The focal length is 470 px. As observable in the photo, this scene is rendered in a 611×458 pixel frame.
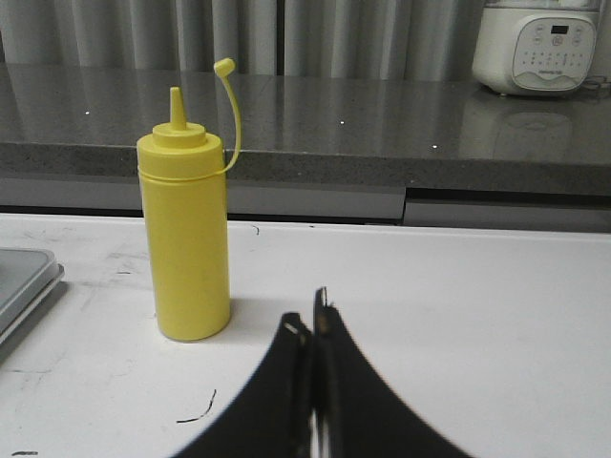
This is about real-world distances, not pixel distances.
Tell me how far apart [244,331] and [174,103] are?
0.643 feet

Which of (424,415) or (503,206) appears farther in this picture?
(503,206)

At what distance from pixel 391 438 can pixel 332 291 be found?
1.324ft

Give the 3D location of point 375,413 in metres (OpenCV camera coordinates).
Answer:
(0.011, 0.029, 0.070)

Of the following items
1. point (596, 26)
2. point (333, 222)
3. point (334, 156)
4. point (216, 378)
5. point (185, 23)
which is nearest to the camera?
point (216, 378)

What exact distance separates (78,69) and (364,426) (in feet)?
3.766

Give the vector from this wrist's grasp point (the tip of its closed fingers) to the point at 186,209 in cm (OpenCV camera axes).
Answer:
(-8.6, -3.8, 22.0)

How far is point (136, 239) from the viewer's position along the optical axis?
1.798 feet

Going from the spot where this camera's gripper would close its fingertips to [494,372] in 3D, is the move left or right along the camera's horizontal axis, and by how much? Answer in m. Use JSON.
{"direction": "right", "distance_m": 0.146}

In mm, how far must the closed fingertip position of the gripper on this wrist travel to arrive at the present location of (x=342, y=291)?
353

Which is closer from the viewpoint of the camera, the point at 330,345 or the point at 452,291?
the point at 330,345

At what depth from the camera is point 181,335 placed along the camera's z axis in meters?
0.385

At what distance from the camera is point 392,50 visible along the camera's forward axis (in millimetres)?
1082

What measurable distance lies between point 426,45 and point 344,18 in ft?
0.690

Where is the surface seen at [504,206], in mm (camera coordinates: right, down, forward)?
(252, -14, 591)

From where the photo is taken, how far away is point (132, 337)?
15.48 inches

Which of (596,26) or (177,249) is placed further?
(596,26)

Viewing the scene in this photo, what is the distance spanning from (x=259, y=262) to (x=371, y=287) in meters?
0.124

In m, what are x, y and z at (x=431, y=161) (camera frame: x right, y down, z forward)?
(0.153, -0.066, 0.558)

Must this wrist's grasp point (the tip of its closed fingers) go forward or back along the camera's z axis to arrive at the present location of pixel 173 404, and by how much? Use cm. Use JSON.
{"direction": "forward", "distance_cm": 21.5}

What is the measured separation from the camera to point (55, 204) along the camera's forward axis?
0.603m

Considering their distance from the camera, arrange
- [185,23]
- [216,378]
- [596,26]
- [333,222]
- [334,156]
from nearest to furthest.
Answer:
[216,378] → [334,156] → [333,222] → [596,26] → [185,23]

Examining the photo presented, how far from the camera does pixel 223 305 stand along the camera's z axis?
396 mm

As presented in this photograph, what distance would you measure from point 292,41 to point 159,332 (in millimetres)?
856

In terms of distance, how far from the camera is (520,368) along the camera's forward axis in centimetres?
37.4

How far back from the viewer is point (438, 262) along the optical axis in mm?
521

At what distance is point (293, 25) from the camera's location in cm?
107.1
